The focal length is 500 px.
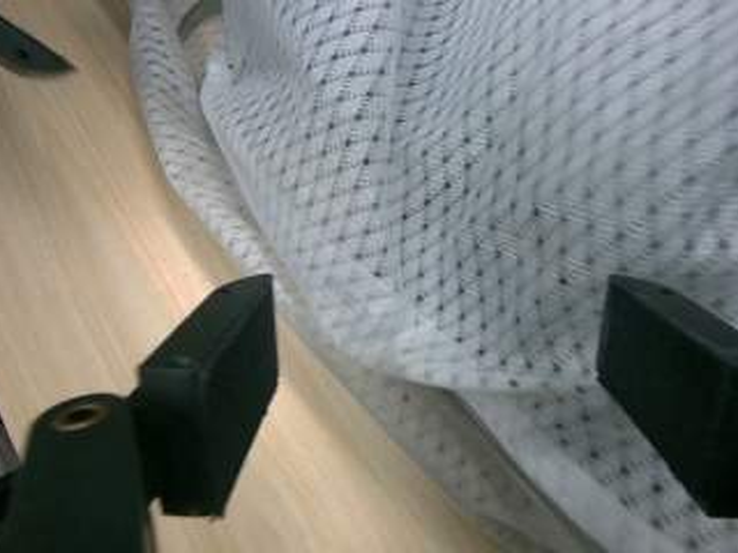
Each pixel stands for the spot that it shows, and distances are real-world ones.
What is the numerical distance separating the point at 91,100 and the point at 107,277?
9.5 centimetres

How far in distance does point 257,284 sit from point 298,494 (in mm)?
116

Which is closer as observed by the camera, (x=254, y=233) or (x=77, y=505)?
(x=77, y=505)

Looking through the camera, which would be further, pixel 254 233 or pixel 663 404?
pixel 254 233

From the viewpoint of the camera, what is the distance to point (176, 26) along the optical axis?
0.809 ft

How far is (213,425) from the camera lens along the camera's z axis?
0.225ft

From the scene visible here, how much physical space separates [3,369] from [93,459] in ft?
0.638

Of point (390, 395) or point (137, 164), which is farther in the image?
point (137, 164)

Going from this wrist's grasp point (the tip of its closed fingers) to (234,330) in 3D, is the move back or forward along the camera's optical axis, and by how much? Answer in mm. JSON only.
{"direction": "back", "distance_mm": 35}

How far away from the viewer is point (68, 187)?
235mm

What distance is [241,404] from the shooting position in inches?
3.10

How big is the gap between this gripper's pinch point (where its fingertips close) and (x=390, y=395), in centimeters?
7.6

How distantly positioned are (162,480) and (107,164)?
20.7 cm

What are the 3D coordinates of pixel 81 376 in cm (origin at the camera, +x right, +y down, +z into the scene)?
(-11.5, 4.0, 20.6)

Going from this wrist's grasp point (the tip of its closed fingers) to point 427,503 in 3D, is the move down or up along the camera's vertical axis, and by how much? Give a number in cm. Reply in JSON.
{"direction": "down", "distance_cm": 7.3}

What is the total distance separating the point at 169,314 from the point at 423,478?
0.391 feet

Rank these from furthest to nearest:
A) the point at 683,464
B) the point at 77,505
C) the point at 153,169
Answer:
1. the point at 153,169
2. the point at 683,464
3. the point at 77,505

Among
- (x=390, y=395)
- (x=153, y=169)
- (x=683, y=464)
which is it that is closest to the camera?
(x=683, y=464)

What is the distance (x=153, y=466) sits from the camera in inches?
2.67

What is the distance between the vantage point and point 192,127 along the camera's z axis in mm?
226

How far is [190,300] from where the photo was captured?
20.9cm

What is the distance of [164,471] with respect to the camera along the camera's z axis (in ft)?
0.223

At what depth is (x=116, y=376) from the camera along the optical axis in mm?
204

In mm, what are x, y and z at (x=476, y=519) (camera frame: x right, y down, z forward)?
(36, 82, 168)

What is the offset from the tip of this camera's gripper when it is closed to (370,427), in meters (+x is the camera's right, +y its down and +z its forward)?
(-0.014, 0.049, 0.072)

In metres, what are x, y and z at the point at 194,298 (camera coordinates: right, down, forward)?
(-0.071, 0.009, 0.209)

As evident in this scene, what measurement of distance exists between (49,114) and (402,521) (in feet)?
0.809
